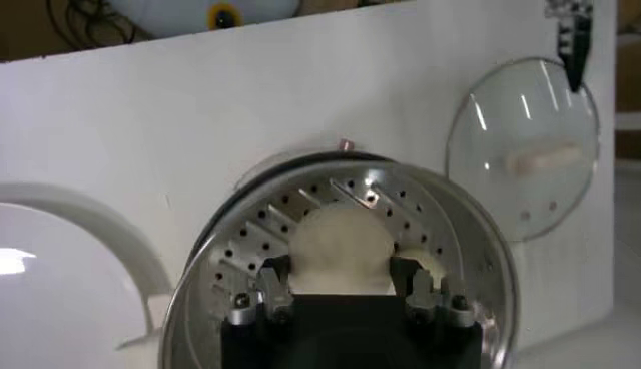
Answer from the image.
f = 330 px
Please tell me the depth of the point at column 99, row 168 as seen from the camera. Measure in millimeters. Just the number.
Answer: 386
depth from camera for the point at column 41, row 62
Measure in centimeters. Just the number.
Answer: 35.5
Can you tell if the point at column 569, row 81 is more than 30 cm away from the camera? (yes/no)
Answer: Yes
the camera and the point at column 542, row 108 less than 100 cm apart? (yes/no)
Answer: Yes
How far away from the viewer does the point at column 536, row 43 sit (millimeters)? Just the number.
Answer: 492
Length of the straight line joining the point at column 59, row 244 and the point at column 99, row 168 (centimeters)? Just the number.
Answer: 9.7
